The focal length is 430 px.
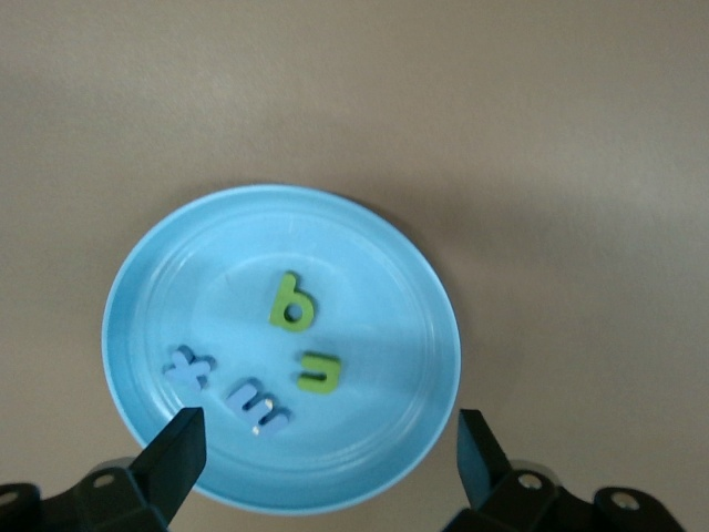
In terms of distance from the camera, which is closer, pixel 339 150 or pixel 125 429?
pixel 339 150

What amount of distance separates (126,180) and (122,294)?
6.4cm

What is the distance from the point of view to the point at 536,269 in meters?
0.250

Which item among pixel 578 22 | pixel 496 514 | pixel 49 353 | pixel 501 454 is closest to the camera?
pixel 496 514

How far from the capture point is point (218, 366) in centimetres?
26.3

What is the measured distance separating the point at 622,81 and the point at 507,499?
223 millimetres

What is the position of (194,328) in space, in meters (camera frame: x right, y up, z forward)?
(-0.098, -0.035, 0.257)

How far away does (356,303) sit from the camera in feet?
0.826

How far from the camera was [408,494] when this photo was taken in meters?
0.292

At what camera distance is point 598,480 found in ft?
0.942

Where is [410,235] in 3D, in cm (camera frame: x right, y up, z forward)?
(3.0, 2.0, 24.6)

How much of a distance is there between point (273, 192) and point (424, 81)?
0.099 m

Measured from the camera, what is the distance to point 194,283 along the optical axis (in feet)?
0.812

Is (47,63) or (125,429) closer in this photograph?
(47,63)

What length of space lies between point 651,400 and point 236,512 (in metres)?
0.288

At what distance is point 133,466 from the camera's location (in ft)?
0.381

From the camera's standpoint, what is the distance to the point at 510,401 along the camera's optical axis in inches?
10.72

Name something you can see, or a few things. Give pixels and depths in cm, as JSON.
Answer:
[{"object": "blue plate", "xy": [411, 276], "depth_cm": 23.6}]
